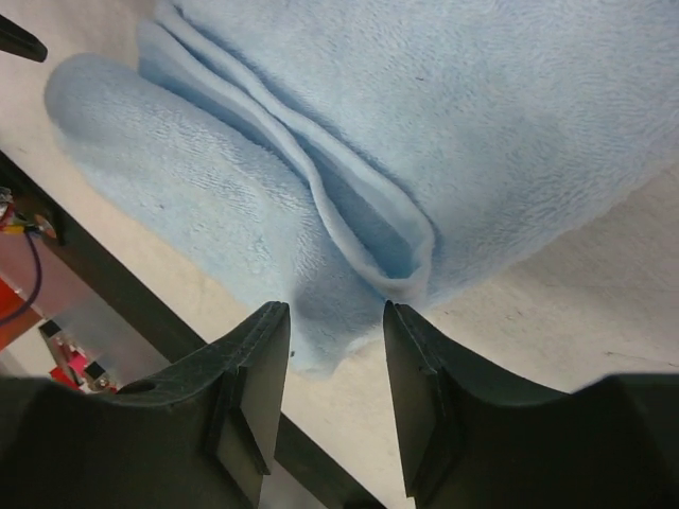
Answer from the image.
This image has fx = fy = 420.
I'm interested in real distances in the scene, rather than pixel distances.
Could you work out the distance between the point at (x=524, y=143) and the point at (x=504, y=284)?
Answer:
2.4 in
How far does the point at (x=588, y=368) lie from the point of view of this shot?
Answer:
6.4 in
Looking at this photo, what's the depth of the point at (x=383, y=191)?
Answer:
6.0 in
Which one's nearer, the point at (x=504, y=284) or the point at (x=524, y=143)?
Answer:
The point at (x=524, y=143)
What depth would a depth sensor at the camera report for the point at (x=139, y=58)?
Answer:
6.9 in
